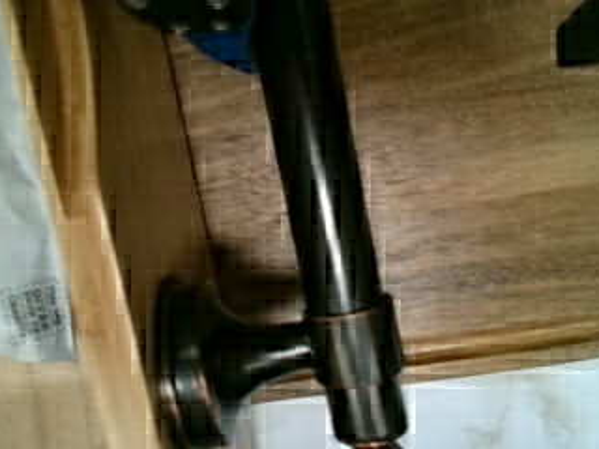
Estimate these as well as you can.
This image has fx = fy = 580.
1. From the camera's point of view, is the spot at (175, 146) or the spot at (564, 367) farther away? Use a full sentence.
Of the spot at (564, 367) and the spot at (175, 146), the one with the larger depth is the spot at (564, 367).
2. How far is the spot at (579, 328) from where the picture was taken? Report lengths in m. Use a full sentence.
The image puts the spot at (579, 328) at a depth of 0.218 m.
3. What distance separates the spot at (549, 103) from the camera? Report lengths in m. Use a full sentence.
Along the camera's viewing axis, the spot at (549, 103) is 0.208 m out.
4. The spot at (204, 225) is how far from the camera? Report lengths in m. Use a full sentence.
The spot at (204, 225) is at a depth of 0.223 m.
5. How far is the spot at (175, 146) away from the spot at (457, 307)? Report lengths in m. Use a full sentence.
A straight line from the spot at (175, 146) to the spot at (457, 307) would be 0.121 m long.
6. Along the viewing direction, how far away is the spot at (457, 307)? Report lengths in m. Use a full sentence.
In this image, the depth of the spot at (457, 307) is roughly 0.220 m.
7. Distance of the spot at (487, 309) from camera < 0.1 m? (Y/N)
N
